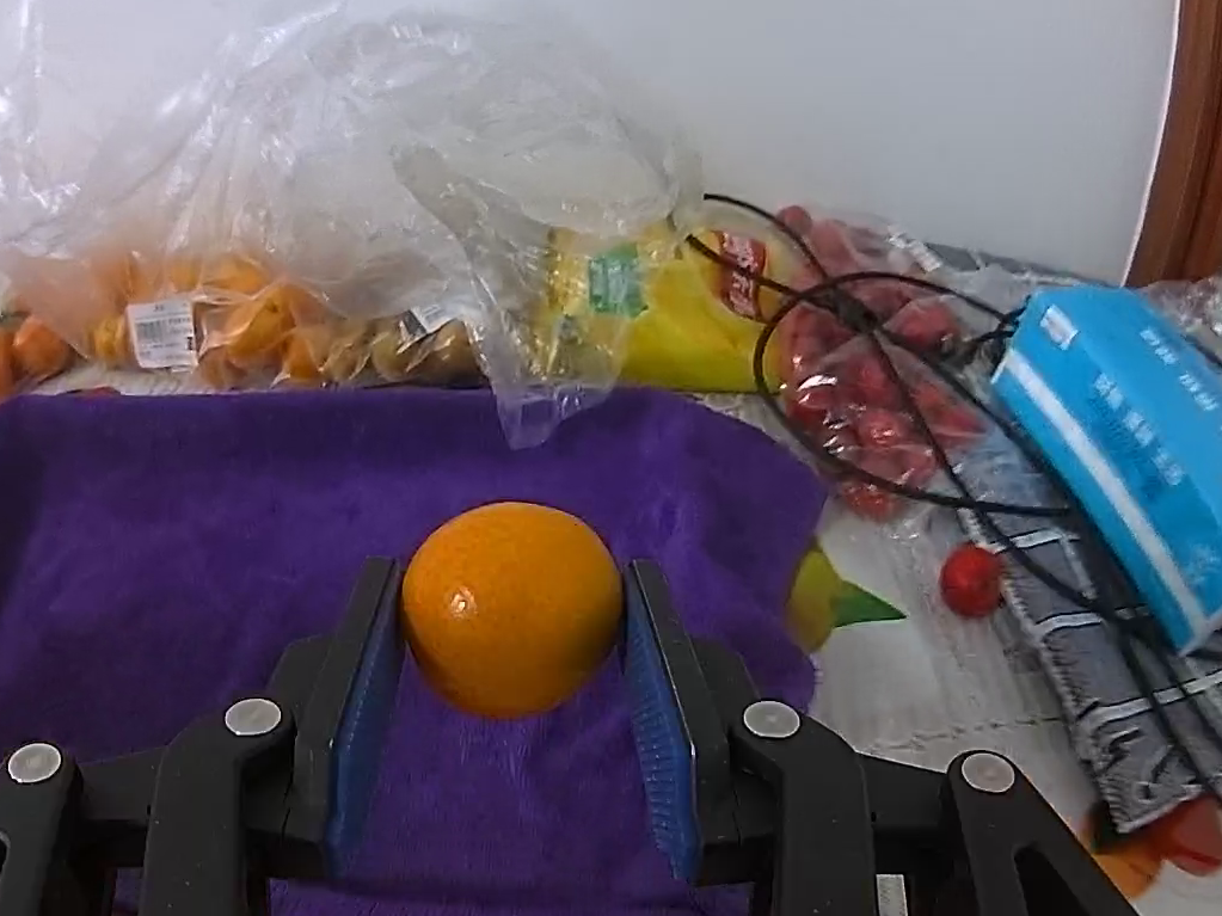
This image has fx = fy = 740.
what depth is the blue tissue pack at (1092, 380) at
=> 225 mm
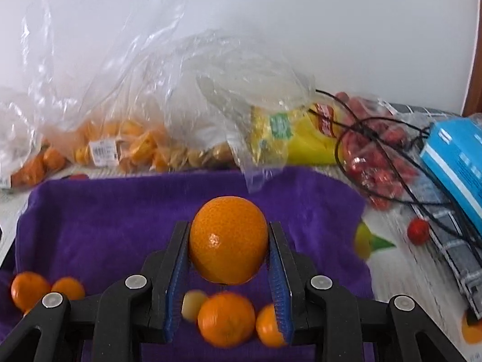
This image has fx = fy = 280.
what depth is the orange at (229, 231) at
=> 102 mm
